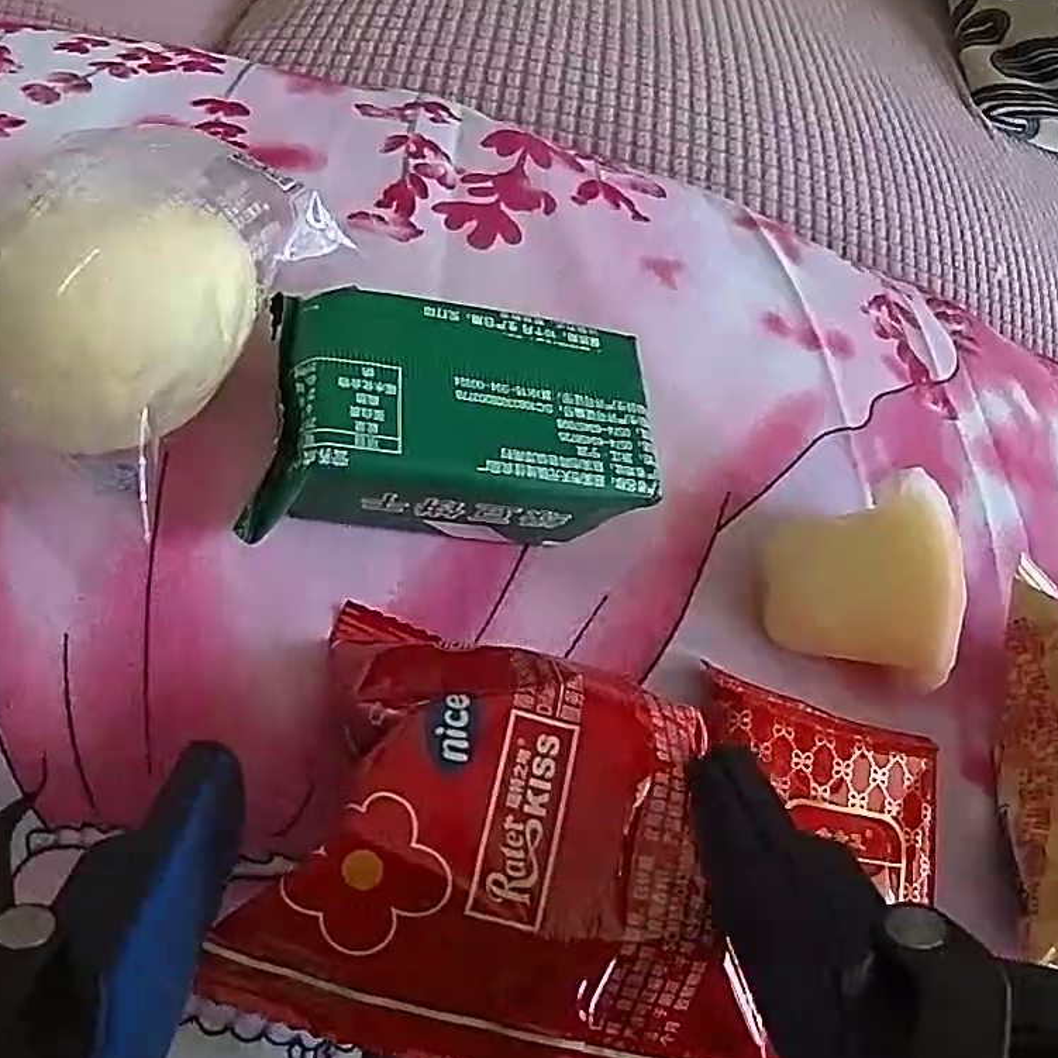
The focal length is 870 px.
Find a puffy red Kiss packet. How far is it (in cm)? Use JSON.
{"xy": [520, 878], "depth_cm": 9.9}
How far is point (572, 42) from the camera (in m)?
0.29
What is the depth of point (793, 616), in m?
0.17
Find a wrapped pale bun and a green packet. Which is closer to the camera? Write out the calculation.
Wrapped pale bun: pixel (97, 328), depth: about 12.1 cm
Green packet: pixel (464, 427), depth: about 15.2 cm
Compare the depths: 12.1 < 15.2
Closer to the camera: wrapped pale bun
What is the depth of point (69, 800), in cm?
12.1
